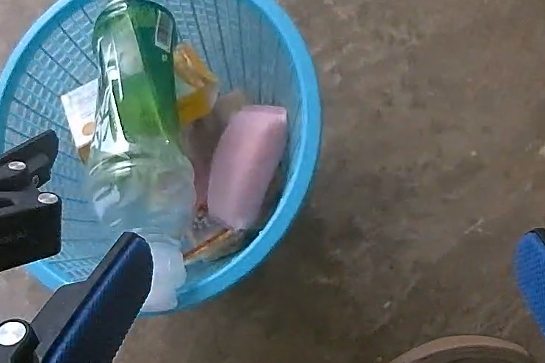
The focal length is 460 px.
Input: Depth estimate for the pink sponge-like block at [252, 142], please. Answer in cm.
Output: 35.4 cm
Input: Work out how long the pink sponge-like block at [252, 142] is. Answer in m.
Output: 0.100 m
